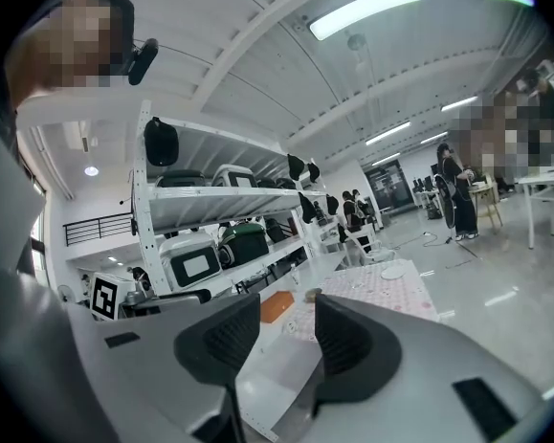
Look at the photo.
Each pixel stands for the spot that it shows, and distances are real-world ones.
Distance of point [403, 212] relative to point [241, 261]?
6.05 m
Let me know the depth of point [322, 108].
2.10 m
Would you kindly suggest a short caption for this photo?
Bright workshop with white storage shelves
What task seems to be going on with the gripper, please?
Unclear; perhaps handling items on a table
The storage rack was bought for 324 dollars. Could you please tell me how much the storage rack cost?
324 dollars
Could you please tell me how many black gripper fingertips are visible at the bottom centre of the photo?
Two
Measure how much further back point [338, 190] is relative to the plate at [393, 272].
4.33 m
